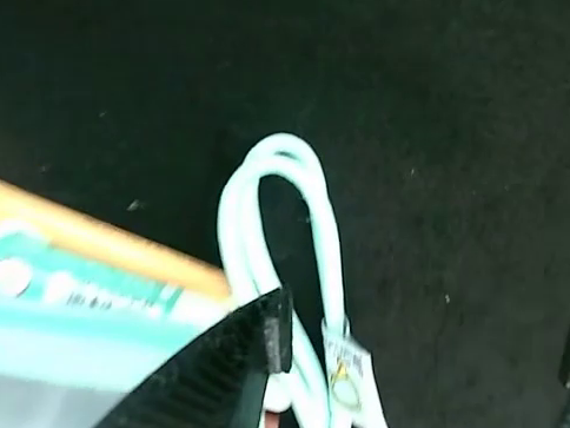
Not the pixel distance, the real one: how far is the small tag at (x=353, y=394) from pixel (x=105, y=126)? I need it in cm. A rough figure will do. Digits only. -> 11
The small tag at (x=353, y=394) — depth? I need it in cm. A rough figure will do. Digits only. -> 16
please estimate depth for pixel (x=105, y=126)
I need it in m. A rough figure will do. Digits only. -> 0.17
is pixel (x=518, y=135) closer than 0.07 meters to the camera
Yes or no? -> No.
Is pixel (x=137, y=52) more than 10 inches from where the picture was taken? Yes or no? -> No.
